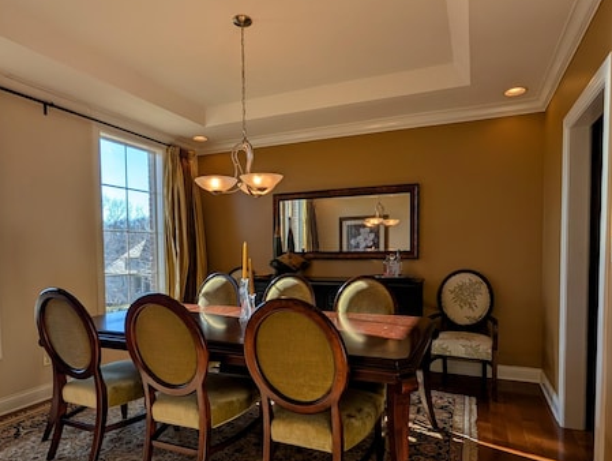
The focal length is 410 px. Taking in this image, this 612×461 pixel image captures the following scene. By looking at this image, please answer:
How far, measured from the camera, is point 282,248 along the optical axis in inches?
176

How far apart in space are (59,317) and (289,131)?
295 centimetres

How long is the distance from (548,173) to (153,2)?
3.11 metres

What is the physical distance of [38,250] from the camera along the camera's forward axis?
328 centimetres

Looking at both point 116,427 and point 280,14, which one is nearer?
point 116,427

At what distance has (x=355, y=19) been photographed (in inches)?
107

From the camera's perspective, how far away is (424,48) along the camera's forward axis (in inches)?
120

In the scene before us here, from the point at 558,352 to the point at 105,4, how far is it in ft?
12.1

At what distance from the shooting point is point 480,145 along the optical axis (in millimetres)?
3745

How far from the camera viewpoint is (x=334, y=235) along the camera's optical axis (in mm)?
4262

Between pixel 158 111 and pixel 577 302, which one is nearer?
pixel 577 302

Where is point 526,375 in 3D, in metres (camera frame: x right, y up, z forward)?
(1.98, -1.30, 3.48)

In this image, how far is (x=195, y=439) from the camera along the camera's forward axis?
246 centimetres

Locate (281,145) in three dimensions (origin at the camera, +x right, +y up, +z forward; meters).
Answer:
(-0.27, 0.93, 4.59)

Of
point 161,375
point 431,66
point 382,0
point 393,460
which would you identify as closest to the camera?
point 393,460

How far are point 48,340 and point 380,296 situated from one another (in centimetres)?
203

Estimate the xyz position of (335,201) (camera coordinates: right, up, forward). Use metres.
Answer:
(0.32, 0.29, 4.28)

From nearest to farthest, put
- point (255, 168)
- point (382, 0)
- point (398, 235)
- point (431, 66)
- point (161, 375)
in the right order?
point (161, 375)
point (382, 0)
point (431, 66)
point (398, 235)
point (255, 168)

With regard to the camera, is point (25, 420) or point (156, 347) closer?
point (156, 347)

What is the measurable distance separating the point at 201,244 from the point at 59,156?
1696 mm

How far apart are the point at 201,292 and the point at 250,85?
187 centimetres

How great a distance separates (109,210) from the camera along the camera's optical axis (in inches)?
157

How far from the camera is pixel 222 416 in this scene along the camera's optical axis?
1962 millimetres
